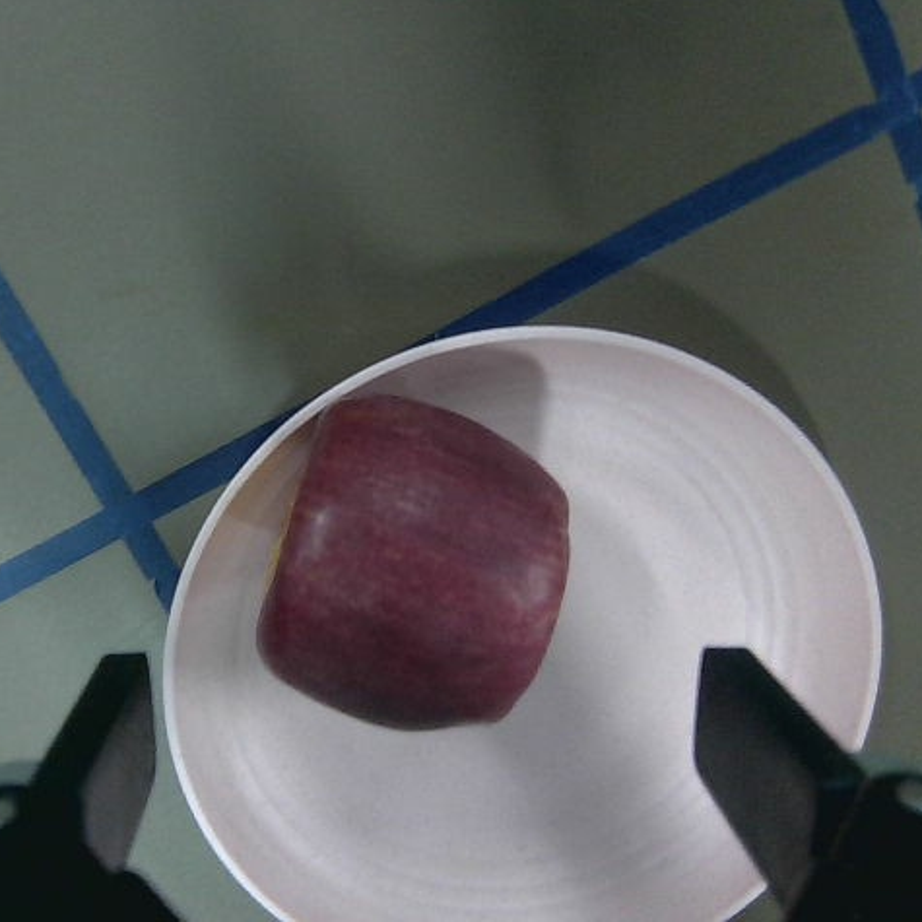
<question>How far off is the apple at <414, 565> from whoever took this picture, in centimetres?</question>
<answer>18.7 centimetres</answer>
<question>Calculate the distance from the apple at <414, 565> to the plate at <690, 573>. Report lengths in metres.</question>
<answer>0.116 metres</answer>
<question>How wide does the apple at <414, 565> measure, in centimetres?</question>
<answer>6.0 centimetres</answer>
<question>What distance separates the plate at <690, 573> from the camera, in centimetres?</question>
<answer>26.4 centimetres</answer>
